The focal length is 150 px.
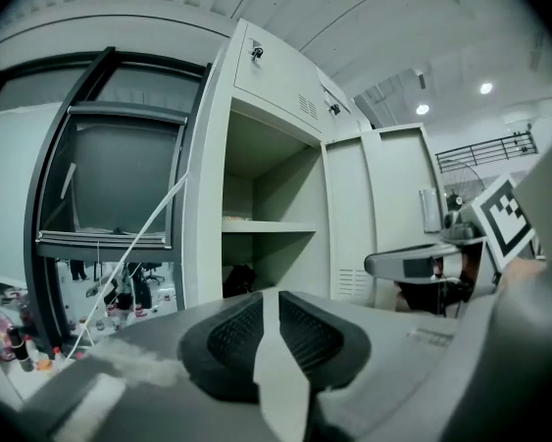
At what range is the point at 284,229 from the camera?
30.6 cm

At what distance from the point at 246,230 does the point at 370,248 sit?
0.25 meters

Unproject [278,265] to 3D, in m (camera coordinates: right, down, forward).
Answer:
(0.011, 0.150, 0.491)

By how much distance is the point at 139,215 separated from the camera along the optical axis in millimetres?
636

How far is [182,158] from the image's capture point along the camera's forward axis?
72.3cm

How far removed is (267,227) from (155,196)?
2.611 feet

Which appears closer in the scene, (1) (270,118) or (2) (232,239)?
(1) (270,118)

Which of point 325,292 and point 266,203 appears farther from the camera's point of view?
point 266,203

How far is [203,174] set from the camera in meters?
0.16

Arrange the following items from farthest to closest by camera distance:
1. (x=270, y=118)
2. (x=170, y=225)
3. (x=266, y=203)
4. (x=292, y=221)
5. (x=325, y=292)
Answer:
1. (x=170, y=225)
2. (x=266, y=203)
3. (x=292, y=221)
4. (x=325, y=292)
5. (x=270, y=118)

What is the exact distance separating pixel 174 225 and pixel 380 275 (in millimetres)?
866

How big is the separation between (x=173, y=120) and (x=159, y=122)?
11.4cm

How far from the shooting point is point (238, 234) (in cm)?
59.7

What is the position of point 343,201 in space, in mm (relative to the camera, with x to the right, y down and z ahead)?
(154, -44, 322)

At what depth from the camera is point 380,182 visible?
0.889 feet

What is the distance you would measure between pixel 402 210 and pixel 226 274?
23.00 inches

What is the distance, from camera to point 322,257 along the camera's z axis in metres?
0.35

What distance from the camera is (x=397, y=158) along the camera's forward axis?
25.7 cm

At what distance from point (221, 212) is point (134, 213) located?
0.84 metres

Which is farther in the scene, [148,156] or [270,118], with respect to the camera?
[148,156]

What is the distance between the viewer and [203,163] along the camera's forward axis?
16.4cm

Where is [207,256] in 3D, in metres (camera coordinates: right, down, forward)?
(-0.079, 0.042, 0.159)

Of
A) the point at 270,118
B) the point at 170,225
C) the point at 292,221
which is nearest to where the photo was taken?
the point at 270,118
